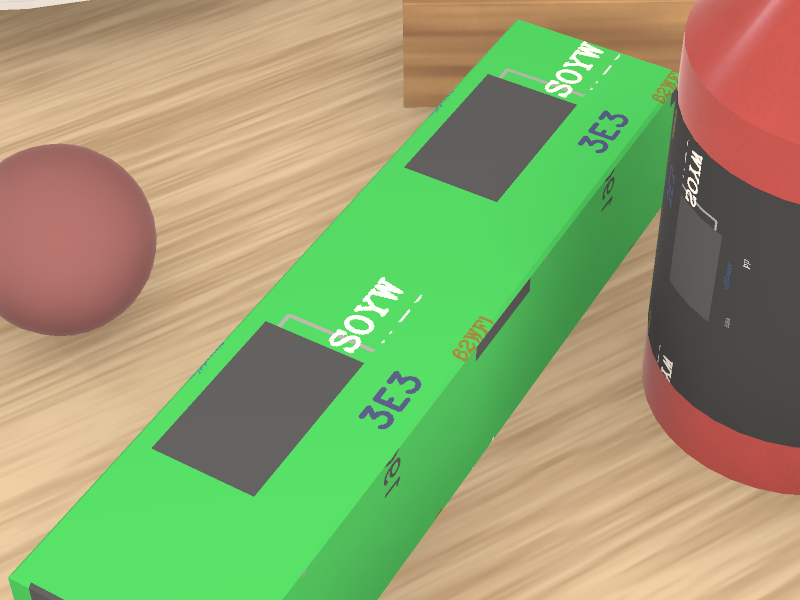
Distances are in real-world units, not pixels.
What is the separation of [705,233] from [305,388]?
0.08 meters

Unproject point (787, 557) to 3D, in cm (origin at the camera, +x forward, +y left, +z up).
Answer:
(35.5, -7.8, -5.2)

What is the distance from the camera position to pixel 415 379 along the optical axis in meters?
0.34

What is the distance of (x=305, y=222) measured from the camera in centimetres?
42.9

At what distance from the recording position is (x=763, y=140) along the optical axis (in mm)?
310

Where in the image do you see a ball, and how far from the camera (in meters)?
[71,239], 0.373 meters

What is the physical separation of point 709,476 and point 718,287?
0.05 metres

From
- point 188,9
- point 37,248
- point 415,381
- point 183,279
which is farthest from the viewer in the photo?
point 188,9

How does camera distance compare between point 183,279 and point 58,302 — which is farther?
point 183,279

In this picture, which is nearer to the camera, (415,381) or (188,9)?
(415,381)

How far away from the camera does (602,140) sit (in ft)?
1.28

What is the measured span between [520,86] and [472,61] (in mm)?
48

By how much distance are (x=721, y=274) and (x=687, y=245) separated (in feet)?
0.03

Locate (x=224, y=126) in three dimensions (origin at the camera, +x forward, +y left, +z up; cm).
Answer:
(45.5, 4.5, 4.5)

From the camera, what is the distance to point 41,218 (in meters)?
0.37

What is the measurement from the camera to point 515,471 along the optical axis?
372 mm

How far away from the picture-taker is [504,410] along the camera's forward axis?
0.38 meters

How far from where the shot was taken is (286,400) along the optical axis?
1.100 ft
